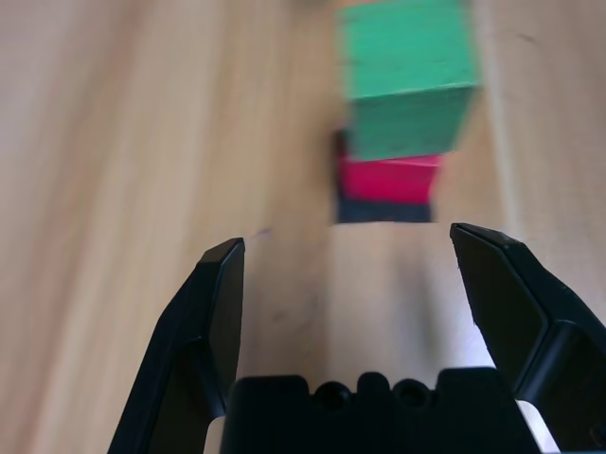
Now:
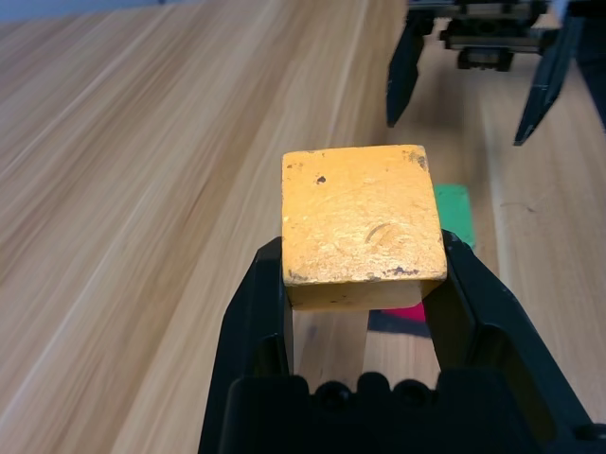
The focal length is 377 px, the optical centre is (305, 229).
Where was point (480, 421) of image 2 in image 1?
on the gripper
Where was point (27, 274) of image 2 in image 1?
out of view
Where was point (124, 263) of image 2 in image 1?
[22, 183]
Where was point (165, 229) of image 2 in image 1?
[67, 131]
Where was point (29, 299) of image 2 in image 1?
out of view
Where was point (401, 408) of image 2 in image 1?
on the gripper
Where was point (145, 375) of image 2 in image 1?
[76, 319]
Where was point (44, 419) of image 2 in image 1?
out of view
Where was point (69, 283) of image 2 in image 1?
out of view
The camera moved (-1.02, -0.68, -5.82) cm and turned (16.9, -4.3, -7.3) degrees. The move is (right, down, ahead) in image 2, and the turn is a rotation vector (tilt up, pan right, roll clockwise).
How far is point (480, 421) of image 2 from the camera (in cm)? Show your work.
Same point in image 1: it moves with the camera, so can't triangulate
Depth by eye ≈ 5.5 cm
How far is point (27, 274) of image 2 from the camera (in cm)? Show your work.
Same point in image 1: out of view, so can't triangulate
Depth by eye ≈ 31.1 cm
